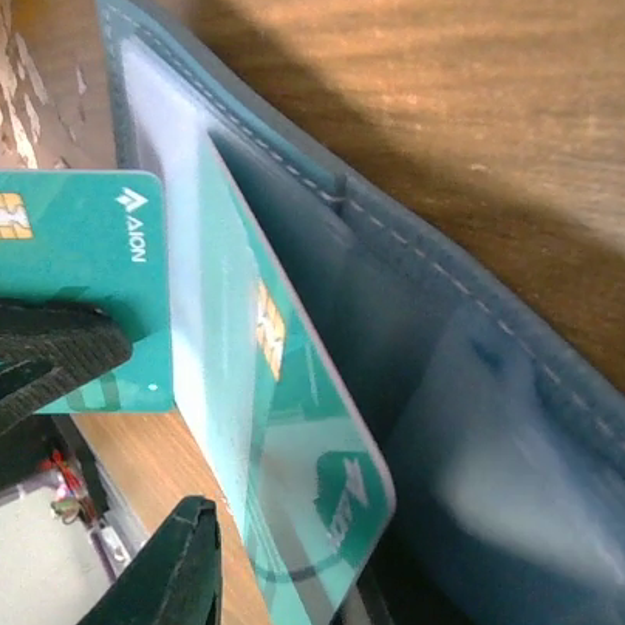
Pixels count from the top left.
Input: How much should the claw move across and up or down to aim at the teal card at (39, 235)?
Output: left by 40mm / up by 39mm
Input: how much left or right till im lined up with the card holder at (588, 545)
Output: right by 27mm
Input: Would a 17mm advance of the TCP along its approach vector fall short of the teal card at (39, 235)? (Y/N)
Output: Y
